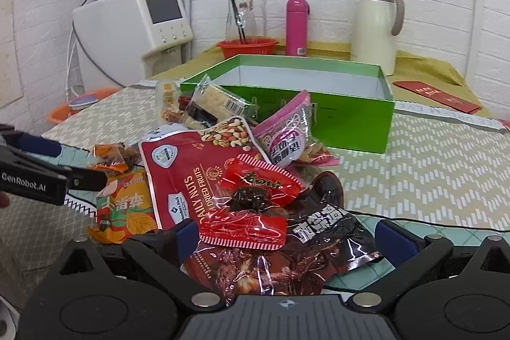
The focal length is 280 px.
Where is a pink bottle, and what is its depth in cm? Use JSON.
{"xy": [297, 25], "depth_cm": 72.6}
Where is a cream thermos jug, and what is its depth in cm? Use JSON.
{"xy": [379, 27], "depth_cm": 63.8}
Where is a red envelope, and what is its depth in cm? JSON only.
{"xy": [436, 95], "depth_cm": 55.6}
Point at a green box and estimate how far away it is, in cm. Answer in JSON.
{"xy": [346, 119], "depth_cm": 31.4}
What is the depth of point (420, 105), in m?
0.48
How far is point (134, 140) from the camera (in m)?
0.35
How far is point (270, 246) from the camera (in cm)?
18.3
